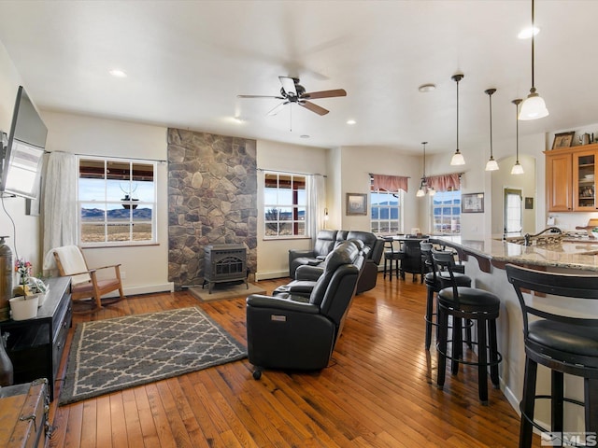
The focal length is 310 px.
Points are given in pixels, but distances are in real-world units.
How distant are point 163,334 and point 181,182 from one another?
9.61ft

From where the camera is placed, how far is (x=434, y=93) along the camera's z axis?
3.88 metres

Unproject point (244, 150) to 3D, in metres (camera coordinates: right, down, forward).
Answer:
(-1.09, -1.46, 6.16)

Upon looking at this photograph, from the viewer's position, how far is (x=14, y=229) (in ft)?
10.6

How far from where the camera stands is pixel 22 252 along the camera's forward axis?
3.59 meters

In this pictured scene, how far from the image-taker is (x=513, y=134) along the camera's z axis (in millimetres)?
5840

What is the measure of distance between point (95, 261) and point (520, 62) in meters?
6.16

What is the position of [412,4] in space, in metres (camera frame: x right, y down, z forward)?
(0.82, -1.59, 2.23)

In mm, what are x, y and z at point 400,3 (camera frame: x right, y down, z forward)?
(730, -1591, 2227)

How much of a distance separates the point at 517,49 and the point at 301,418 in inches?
141

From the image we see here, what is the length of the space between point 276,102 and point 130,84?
1.76 metres

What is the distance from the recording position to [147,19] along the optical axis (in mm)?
2430

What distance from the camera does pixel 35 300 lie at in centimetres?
234

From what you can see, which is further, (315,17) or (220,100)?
(220,100)

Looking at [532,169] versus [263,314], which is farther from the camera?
[532,169]

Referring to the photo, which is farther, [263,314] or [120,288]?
[120,288]

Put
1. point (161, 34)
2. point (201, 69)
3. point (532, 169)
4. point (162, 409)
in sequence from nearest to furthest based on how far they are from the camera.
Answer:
point (162, 409)
point (161, 34)
point (201, 69)
point (532, 169)

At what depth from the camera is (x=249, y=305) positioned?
2568 mm

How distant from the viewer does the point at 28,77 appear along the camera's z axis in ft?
11.2

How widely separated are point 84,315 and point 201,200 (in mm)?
2530

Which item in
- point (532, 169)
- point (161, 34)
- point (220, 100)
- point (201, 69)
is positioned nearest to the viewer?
point (161, 34)

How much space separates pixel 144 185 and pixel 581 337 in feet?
18.9

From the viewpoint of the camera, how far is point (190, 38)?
271 centimetres
